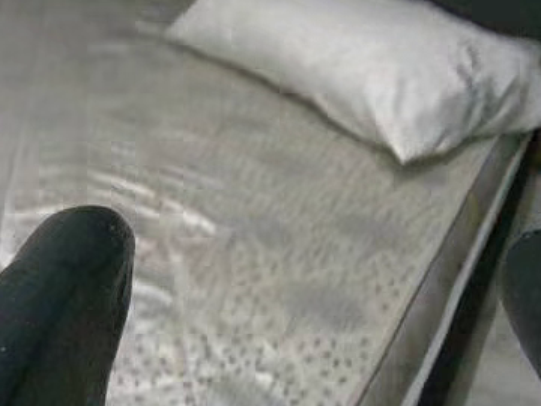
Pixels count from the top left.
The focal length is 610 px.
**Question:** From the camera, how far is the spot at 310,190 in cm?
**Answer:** Around 82.4 cm.

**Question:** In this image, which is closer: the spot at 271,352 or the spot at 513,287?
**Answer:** Pretty sure it's the spot at 513,287.

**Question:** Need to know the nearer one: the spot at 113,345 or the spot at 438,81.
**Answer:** The spot at 113,345 is nearer.

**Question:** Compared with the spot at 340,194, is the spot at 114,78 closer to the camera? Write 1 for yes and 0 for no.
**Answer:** 0

